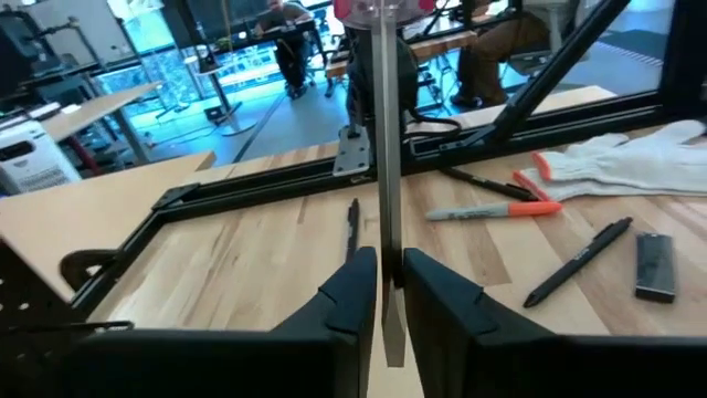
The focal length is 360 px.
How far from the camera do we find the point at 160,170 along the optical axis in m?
0.81

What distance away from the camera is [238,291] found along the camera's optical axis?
37.4 centimetres

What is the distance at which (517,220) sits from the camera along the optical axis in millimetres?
362

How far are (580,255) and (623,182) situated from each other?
4.72 inches

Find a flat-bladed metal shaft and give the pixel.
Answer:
[389,166]

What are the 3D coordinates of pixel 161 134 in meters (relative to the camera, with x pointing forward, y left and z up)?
(4.056, 2.227, 0.776)

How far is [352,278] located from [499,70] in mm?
2446

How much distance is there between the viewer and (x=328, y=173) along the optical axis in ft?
1.68

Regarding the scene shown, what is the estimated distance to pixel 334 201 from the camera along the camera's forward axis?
480 millimetres

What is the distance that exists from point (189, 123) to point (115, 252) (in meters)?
4.25

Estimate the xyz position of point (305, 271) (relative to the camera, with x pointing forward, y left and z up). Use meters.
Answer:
(0.376, 0.054, -0.072)

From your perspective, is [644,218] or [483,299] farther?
[644,218]

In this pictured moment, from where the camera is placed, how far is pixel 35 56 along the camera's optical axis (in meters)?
3.30

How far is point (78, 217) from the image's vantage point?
2.261 ft

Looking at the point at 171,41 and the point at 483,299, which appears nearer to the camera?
the point at 483,299

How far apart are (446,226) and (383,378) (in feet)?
0.59

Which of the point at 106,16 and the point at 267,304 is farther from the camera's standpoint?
the point at 106,16

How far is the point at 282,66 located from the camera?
4.23 m
